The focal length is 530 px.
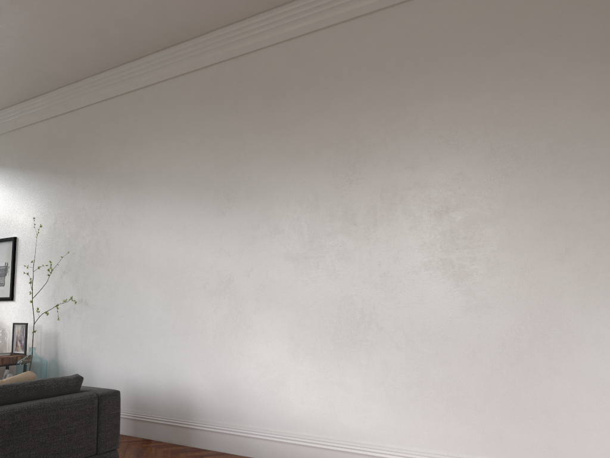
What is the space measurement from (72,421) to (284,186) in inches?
97.0

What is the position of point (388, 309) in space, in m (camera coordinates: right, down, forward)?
(0.64, 0.52, 4.01)

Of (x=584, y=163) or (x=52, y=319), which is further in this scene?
(x=52, y=319)

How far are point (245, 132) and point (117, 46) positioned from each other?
1.84m

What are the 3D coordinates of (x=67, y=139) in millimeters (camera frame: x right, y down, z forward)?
(-2882, -1229, 6413)

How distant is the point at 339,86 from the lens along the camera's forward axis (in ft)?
14.5

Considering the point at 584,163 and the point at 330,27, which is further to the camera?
the point at 330,27

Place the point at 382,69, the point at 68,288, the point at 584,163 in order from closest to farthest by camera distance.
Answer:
1. the point at 584,163
2. the point at 382,69
3. the point at 68,288

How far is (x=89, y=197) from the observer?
6.08 meters

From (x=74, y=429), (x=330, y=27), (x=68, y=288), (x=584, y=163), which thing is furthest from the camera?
(x=68, y=288)

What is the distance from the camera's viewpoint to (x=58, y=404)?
373 cm

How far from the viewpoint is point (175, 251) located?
17.3ft

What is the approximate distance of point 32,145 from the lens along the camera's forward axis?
22.3 ft

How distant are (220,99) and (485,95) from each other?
2539 millimetres

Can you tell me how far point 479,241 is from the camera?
3699 millimetres

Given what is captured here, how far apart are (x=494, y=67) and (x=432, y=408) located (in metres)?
2.46

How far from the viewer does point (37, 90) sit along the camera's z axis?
6.62 metres

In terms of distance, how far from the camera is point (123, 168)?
580 cm

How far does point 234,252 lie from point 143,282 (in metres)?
1.24

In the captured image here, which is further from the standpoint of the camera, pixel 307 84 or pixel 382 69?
pixel 307 84

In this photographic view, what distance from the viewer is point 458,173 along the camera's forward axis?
382 centimetres

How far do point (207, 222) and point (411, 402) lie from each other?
8.24 feet

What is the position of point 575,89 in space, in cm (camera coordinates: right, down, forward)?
(177, -99, 346)
